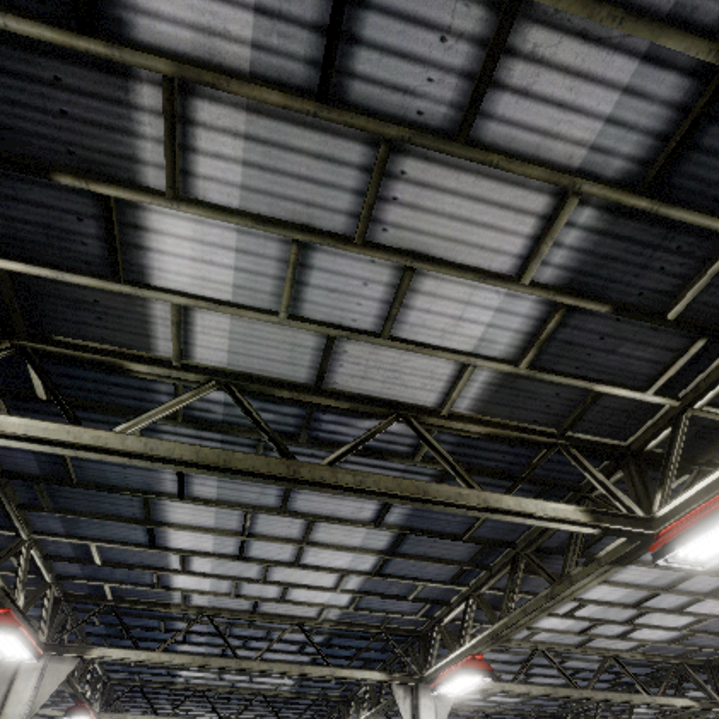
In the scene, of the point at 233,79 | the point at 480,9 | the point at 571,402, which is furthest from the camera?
the point at 571,402

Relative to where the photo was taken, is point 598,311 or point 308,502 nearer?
point 598,311

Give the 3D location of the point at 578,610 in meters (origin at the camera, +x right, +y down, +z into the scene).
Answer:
(4.39, 5.04, 10.36)

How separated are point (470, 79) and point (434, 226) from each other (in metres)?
1.05

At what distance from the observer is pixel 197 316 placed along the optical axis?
5.18 m

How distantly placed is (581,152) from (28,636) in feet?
32.4

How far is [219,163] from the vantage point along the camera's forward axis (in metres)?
4.10

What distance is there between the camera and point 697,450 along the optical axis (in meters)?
6.39

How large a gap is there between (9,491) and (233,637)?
7.05 meters

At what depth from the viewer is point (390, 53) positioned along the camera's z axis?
3.54 m

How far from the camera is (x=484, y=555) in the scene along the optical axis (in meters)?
8.80

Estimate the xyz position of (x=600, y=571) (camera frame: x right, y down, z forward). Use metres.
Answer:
(2.91, 2.57, 6.28)

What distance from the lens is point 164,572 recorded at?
9.61 metres

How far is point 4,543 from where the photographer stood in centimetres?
908

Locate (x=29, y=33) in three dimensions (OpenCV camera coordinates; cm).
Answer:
(-194, -190, 351)

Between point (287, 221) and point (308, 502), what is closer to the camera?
point (287, 221)

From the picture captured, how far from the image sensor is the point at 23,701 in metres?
9.20

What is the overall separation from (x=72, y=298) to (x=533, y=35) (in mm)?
4210

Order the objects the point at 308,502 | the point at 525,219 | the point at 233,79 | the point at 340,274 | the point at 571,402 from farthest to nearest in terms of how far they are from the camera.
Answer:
the point at 308,502
the point at 571,402
the point at 340,274
the point at 525,219
the point at 233,79

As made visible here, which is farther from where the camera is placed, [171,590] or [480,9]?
[171,590]

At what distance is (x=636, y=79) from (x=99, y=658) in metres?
11.9

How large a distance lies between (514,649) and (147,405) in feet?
36.8

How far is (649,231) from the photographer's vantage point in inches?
170
